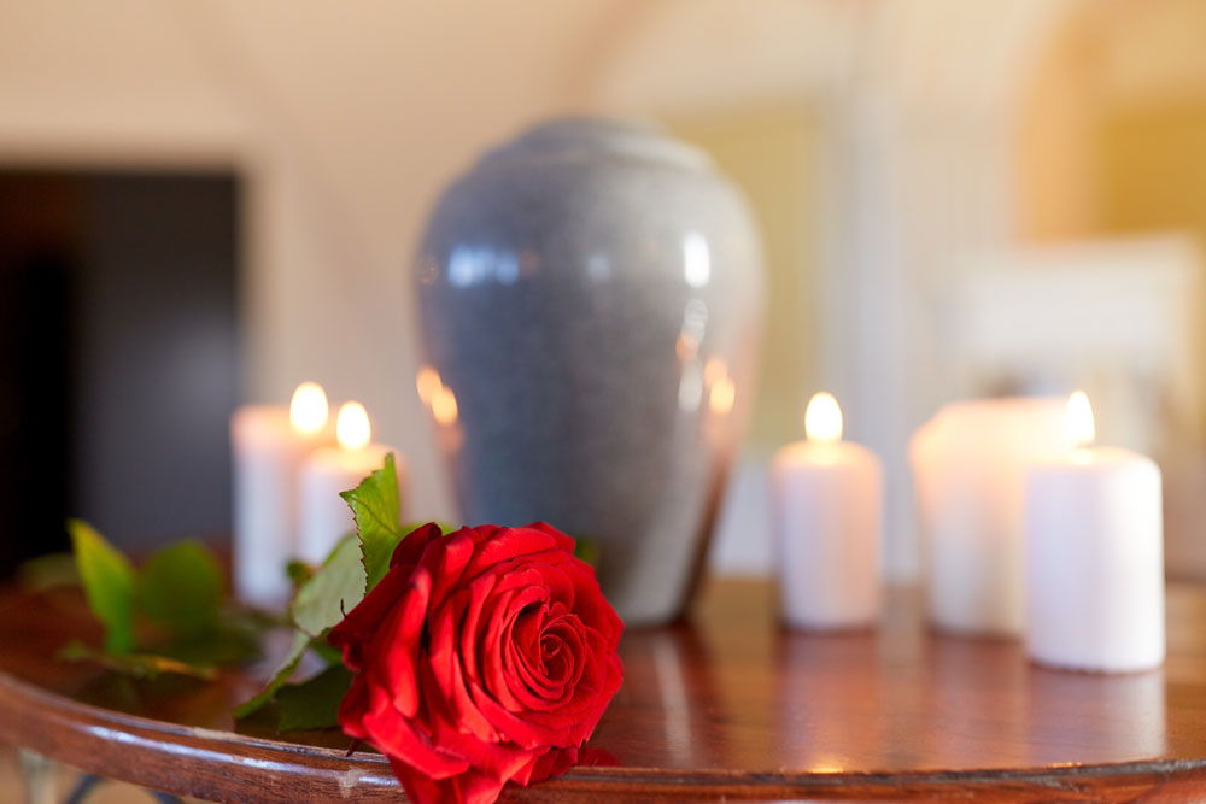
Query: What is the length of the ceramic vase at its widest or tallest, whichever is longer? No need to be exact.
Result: 0.25 m
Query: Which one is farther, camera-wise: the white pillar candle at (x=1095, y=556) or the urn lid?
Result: The urn lid
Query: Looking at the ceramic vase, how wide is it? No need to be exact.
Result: 0.17 m
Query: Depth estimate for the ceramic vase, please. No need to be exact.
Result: 0.78 m
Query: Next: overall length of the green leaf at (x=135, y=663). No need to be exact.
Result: 0.07 m
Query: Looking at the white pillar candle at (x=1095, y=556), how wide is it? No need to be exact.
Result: 0.06 m
